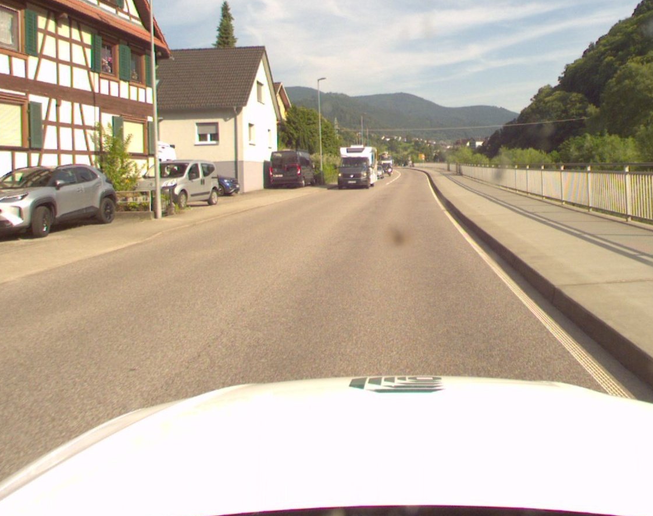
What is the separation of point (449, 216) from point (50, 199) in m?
10.3

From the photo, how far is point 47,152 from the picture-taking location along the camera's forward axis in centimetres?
1635

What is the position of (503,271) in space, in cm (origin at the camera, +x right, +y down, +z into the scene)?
(256, 19, 800)

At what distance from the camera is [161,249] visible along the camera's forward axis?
11303 millimetres

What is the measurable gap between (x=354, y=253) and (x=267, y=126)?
2966cm

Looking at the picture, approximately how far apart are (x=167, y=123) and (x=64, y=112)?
53.7 ft

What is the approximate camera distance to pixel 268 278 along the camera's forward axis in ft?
26.8

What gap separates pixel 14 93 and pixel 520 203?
1446 centimetres

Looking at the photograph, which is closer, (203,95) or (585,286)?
(585,286)

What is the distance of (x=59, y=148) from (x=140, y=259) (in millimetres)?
8558

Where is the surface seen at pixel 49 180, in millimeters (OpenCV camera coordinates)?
(-7027, -2049, 15243)

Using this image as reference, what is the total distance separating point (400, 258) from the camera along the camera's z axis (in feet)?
30.7

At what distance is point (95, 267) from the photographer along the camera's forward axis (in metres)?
9.52

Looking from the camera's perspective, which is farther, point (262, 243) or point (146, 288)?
point (262, 243)

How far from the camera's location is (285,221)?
16.2 metres

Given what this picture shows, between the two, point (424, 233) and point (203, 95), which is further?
point (203, 95)

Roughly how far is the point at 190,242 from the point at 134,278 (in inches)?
148

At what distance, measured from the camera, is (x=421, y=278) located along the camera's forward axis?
25.4 feet

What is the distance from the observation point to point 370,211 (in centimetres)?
1875

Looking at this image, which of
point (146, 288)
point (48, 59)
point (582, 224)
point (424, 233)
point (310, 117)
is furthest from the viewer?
point (310, 117)

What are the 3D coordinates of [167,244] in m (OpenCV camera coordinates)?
(-3.14, -0.31, 11.90)

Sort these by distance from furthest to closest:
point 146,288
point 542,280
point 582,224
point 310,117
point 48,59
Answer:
point 310,117 > point 48,59 > point 582,224 > point 146,288 > point 542,280

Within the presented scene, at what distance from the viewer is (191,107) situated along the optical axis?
105ft
